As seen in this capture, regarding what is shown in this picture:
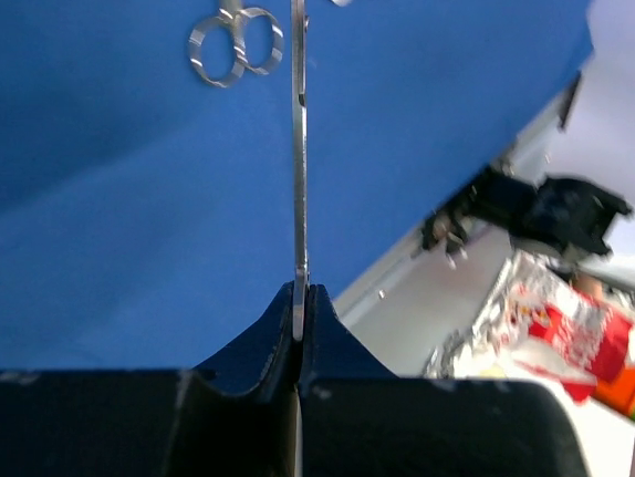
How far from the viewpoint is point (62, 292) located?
19.1cm

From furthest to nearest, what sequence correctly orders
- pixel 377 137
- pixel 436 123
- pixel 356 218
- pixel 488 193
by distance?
pixel 488 193 > pixel 436 123 > pixel 356 218 > pixel 377 137

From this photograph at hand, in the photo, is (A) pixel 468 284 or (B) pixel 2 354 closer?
(B) pixel 2 354

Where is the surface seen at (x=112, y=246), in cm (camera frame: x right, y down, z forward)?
(-9.4, 0.4, 20.0)

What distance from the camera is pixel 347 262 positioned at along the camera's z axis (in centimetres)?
36.5

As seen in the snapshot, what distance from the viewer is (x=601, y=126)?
2.182 feet

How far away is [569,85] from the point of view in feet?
2.10

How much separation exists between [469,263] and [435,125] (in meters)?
0.34

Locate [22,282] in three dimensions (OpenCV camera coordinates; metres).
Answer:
(-0.120, 0.018, 0.176)

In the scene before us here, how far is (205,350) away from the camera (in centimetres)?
27.8

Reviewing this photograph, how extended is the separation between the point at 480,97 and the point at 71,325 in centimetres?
39.3

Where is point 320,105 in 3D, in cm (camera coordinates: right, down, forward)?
(0.2, -8.0, 26.3)

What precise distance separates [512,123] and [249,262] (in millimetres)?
388

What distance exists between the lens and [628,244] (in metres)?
0.40

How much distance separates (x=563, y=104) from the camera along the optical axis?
26.34 inches

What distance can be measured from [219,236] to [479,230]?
1.501ft

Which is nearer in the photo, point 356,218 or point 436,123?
point 356,218

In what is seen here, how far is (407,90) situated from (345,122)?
71 millimetres

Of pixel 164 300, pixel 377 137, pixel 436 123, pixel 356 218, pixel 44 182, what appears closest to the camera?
pixel 44 182

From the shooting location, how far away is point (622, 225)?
409mm

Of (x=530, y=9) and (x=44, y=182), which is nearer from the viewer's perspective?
(x=44, y=182)

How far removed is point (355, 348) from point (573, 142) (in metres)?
0.76

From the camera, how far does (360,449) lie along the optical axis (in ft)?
0.10
